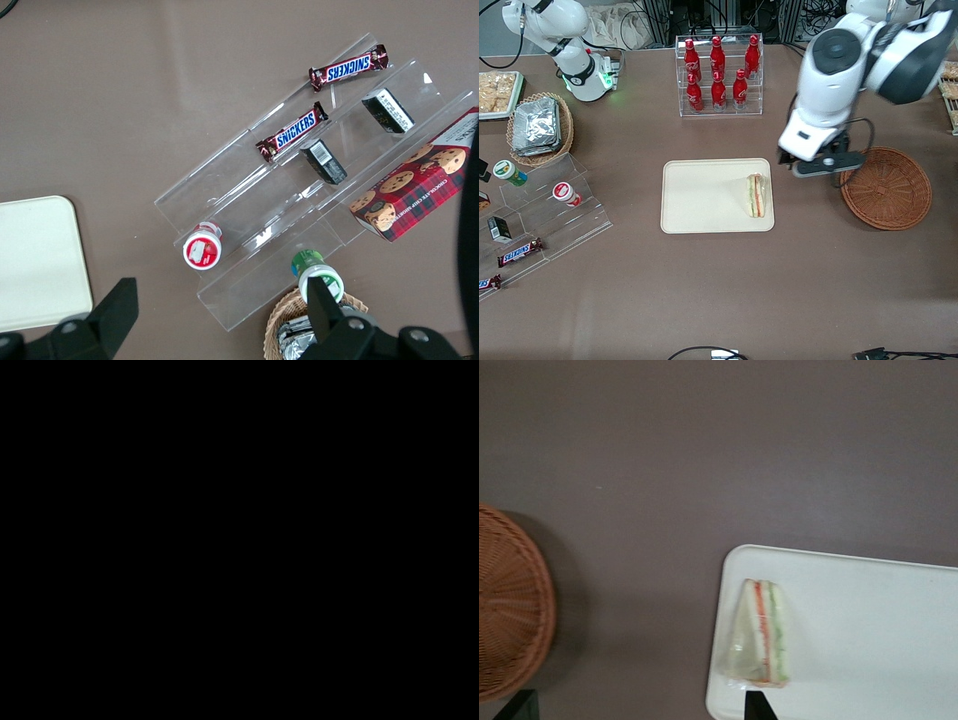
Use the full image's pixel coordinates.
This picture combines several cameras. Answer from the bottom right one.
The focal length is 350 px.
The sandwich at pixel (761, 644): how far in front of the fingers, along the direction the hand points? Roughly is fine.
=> Approx. 0.32 metres.
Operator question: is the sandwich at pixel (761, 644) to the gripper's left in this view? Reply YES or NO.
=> NO.
